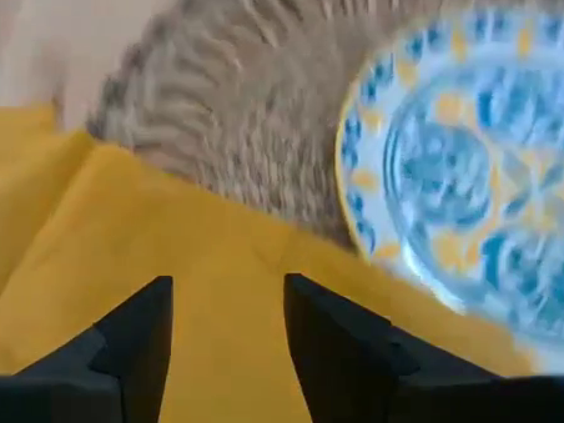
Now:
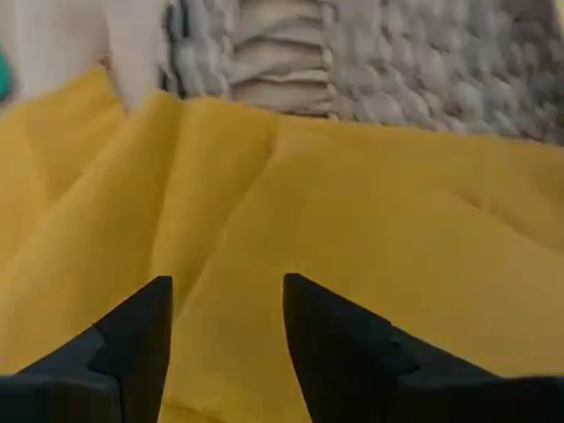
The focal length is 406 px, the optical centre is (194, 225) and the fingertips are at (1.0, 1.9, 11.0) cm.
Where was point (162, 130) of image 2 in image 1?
[73, 157]
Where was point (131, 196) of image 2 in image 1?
[35, 196]
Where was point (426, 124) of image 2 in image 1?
[255, 205]
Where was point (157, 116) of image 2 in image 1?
[73, 147]
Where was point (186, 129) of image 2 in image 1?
[91, 161]
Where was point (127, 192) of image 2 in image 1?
[33, 193]
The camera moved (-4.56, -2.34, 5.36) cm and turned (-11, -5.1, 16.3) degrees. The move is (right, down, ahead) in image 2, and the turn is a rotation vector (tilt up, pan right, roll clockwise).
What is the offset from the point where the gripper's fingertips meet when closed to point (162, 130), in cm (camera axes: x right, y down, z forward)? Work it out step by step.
Same point in image 1: (73, 157)
Lens distortion: small
Without the rotation = (73, 157) rotated by (11, 5.1, -16.3) degrees = (81, 110)
Disparity in x = 81 - 162 = -81 px
Pixels from centre = 81 - 194 = -113 px
Depth = (focal length · move right - pixels from centre · move ahead) / disparity = (406 · (-4.56) - (-113) · 5.36) / (-81) = (-1851.36 - (-605.68)) / (-81) = -1245.68 / (-81) = 15.4 cm
Right of the camera = (x - centre x) · depth / focal length = (162 - 194) · 15.4 / 406 = -1.2 cm
Down from the camera = (y - centre y) · depth / focal length = (130 - 225) · 15.4 / 406 = -3.6 cm
Offset = (right, down, depth) - fingertips = (-1.2, -3.6, 15.4) - (1.0, 1.9, 11.0) = (-2.2, -5.5, 4.4) cm
Would closing now pinch that exact spot? no
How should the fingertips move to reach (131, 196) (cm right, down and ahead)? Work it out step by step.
Same point in image 1: (35, 196)
Lens distortion: small
Without the rotation = (35, 196) rotated by (11, 5.1, -16.3) degrees = (59, 160)
Disparity in x = 59 - 131 = -72 px
Pixels from centre = 59 - 194 = -135 px
Depth = (focal length · move right - pixels from centre · move ahead) / disparity = (406 · (-4.56) - (-135) · 5.36) / (-72) = (-1851.36 - (-723.6)) / (-72) = -1127.76 / (-72) = 15.7 cm
Right of the camera = (x - centre x) · depth / focal length = (131 - 194) · 15.7 / 406 = -2.4 cm
Down from the camera = (y - centre y) · depth / focal length = (196 - 225) · 15.7 / 406 = -1.1 cm
Offset = (right, down, depth) - fingertips = (-2.4, -1.1, 15.7) - (1.0, 1.9, 11.0) = (-3.4, -3.0, 4.7) cm
Would closing now pinch that exact spot? no
